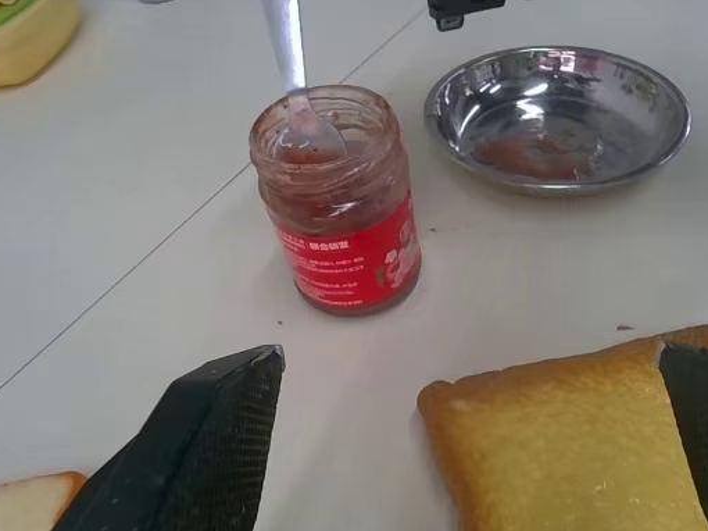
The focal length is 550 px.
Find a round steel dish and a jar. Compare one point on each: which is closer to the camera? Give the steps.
Round steel dish: pixel (558, 110), depth ~ 32.6 cm
Jar: pixel (338, 198), depth ~ 19.3 cm
Depths: 19.3 < 32.6
Closer: jar
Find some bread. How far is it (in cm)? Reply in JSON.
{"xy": [593, 492], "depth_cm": 16.2}
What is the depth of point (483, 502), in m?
0.163
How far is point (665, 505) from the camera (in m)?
0.157
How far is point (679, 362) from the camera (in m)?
0.092
